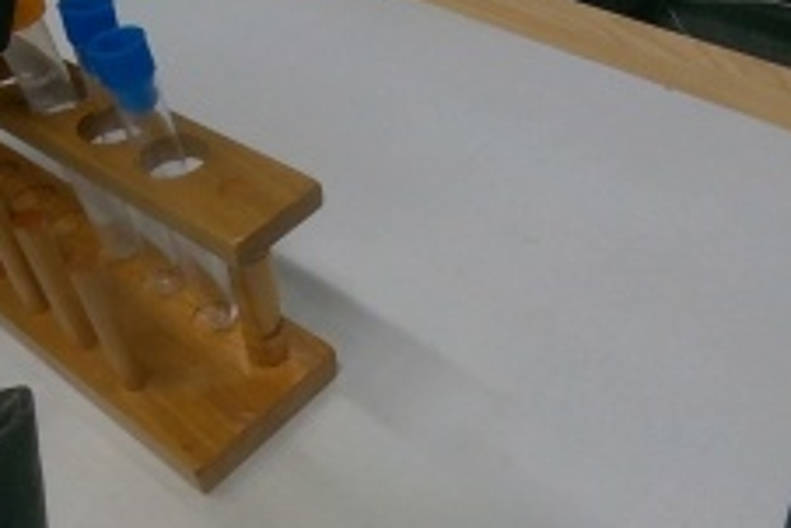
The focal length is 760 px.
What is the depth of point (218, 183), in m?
0.219
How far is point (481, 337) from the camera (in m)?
0.291
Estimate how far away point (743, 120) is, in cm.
37.1
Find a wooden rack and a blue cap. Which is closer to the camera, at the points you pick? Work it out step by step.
Wooden rack: pixel (197, 382), depth: about 26.4 cm
Blue cap: pixel (120, 61), depth: about 20.3 cm
Depths: 20.3 < 26.4
Closer: blue cap
